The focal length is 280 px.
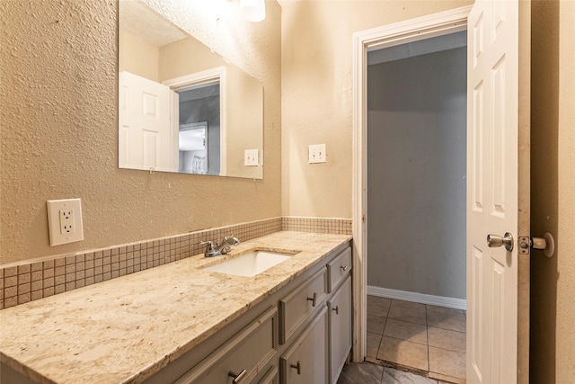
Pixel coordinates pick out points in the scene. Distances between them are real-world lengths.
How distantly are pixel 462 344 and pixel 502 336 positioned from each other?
114cm

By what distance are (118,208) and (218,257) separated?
0.46 m

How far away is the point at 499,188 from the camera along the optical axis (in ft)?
3.51

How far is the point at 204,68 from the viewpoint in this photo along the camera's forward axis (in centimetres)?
136

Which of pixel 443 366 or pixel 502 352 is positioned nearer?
pixel 502 352

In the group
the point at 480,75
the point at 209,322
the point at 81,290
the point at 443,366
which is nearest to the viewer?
the point at 209,322

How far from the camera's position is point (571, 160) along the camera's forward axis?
2.84 ft

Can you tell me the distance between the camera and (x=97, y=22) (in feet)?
2.96

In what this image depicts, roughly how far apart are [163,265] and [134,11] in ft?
3.16

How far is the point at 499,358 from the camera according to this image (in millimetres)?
1070

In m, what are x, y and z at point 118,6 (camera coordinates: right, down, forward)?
(-0.59, -0.65, 0.97)

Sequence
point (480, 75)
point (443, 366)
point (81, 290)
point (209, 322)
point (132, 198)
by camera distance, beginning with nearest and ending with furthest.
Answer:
point (209, 322) < point (81, 290) < point (132, 198) < point (480, 75) < point (443, 366)

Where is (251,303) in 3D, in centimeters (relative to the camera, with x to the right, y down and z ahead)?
(-10, 29, 73)

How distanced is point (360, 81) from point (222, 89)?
879mm

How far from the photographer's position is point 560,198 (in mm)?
930

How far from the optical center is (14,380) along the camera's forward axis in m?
0.52

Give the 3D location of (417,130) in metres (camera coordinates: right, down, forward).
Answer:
(1.27, -0.60, 2.70)

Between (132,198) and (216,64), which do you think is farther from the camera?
(216,64)

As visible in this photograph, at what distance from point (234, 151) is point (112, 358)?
1218 millimetres

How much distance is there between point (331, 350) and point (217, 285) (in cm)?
82

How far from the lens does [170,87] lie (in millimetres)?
1181

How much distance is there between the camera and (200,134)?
1343mm

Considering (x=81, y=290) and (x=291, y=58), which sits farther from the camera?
(x=291, y=58)
